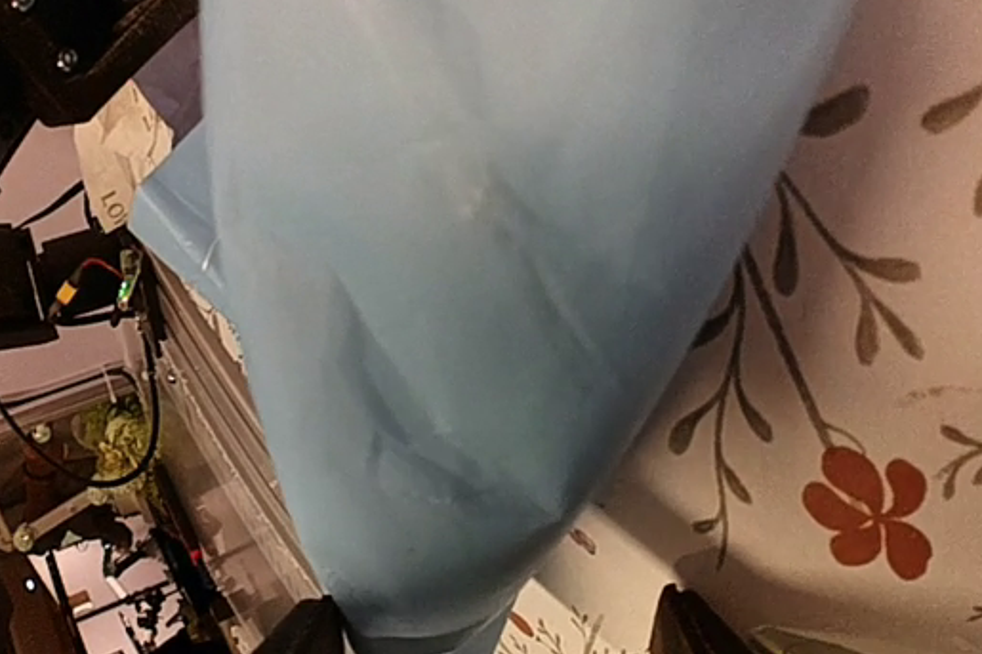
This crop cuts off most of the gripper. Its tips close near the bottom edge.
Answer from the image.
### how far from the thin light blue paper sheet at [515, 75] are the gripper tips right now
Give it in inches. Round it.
3

